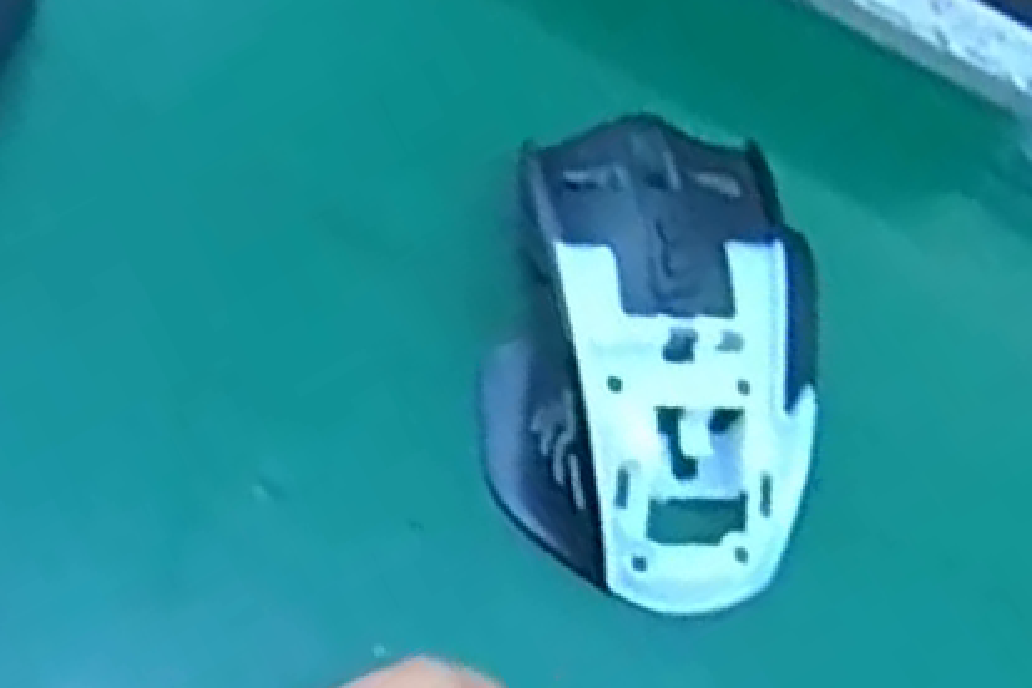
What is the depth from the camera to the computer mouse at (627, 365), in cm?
38.7
